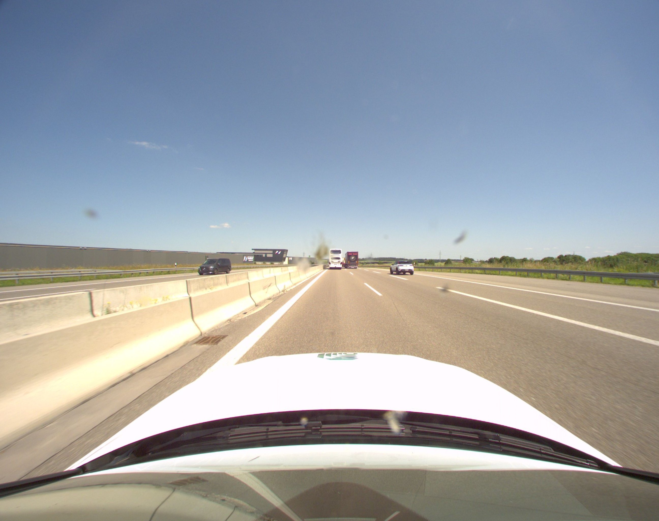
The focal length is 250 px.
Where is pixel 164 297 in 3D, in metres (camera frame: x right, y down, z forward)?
(-5.14, 1.14, 7.49)

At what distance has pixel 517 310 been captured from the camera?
23.8ft

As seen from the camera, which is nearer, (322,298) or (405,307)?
(405,307)

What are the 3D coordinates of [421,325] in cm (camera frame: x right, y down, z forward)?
(203, 153, 573)

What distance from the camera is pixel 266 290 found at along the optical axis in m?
10.3

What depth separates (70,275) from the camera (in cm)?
1998

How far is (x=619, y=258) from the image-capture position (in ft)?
65.7

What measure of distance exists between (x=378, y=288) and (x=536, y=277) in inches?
588

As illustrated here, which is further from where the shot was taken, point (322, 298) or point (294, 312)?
point (322, 298)

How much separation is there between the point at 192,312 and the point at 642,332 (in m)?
9.22

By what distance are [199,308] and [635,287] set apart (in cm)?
1981

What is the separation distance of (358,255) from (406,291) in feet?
146

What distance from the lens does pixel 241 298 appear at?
7776 millimetres

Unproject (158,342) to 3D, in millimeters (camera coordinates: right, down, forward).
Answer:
(-2890, 1358, 4054)

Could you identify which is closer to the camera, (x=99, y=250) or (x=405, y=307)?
(x=405, y=307)

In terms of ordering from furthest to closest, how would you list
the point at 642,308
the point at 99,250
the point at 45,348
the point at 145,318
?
the point at 99,250, the point at 642,308, the point at 145,318, the point at 45,348

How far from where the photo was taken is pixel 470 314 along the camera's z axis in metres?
6.83

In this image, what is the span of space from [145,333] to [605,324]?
9.25m

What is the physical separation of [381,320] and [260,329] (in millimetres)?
2911

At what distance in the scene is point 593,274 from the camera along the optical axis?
1574 cm

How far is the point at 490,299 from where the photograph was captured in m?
9.43

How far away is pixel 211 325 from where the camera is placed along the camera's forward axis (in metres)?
5.62

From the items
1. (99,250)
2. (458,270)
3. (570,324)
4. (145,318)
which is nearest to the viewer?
(145,318)
